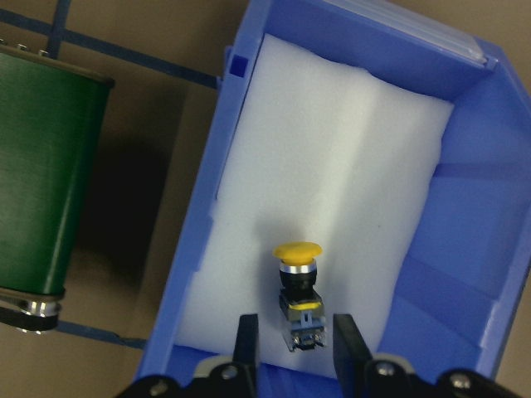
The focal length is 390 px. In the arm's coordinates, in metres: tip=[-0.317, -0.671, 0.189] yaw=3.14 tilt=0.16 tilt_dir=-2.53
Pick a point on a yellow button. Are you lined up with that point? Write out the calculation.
Yellow button: at (294, 253)
Spot straight below the gripper: (257, 265)
Error right in the picture: about 0.026 m
Error up in the picture: about 0.014 m
Picture right, in the arm's axes = (cos(yaw), sin(yaw)) = (cos(3.14), sin(3.14)) = (-1.000, 0.002)
Picture up, in the arm's axes = (-sin(yaw), cos(yaw)) = (-0.002, -1.000)
Move = error right * picture right + error up * picture up = 0.026 * (-1.000, 0.002) + 0.014 * (-0.002, -1.000) = (-0.026, -0.014) m
Goal = tip + move = (-0.317, -0.671) + (-0.026, -0.014) = (-0.343, -0.685) m
Distance to move = sqrt((-0.026)^2 + (-0.014)^2) = 0.030 m
Lined up (within 0.02 m)? 0.030 >= 0.02, so no
